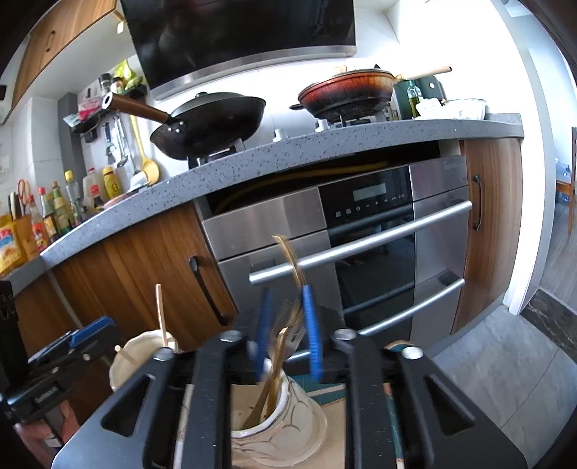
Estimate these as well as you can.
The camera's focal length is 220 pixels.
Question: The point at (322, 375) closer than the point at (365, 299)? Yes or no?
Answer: yes

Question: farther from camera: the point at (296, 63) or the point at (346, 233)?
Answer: the point at (296, 63)

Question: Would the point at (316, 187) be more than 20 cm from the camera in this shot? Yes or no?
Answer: yes

